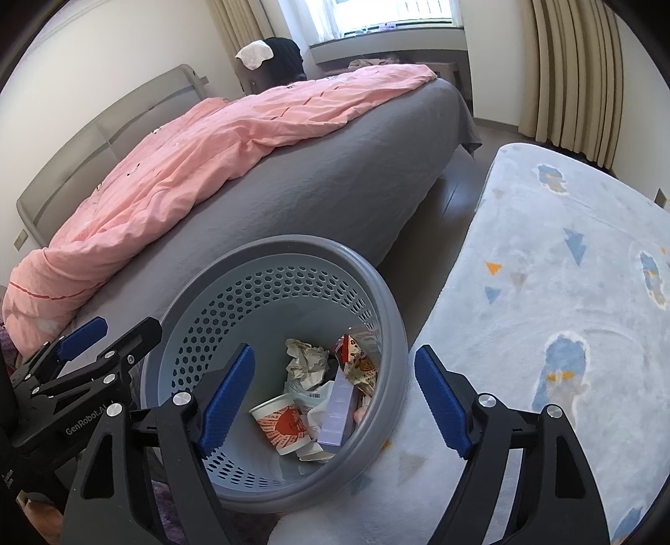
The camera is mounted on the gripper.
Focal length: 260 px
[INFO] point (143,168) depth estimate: 76.4 cm
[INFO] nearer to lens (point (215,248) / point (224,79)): point (215,248)
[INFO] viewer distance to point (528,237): 21.1 cm
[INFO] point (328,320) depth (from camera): 34.4 cm
